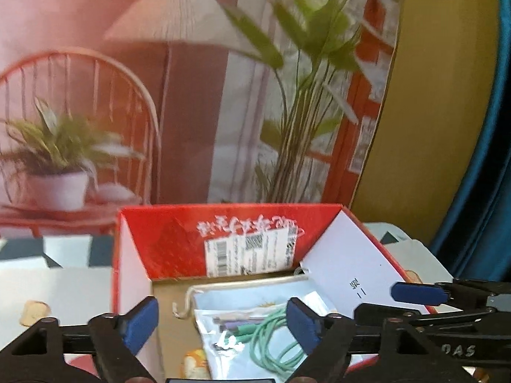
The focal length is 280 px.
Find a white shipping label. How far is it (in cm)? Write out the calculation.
Position in the image: (268, 251)
Endpoints: (205, 260), (295, 246)
Apparent size = √((295 - 205)² + (260 - 246)²) = 91 px
Physical size ≈ 12.9 cm
Distance = focal length · physical size / apparent size = 280 · 12.9 / 91 = 39.7 cm
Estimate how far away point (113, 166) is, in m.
0.51
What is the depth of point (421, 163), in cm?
54.6
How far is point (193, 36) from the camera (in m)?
0.40
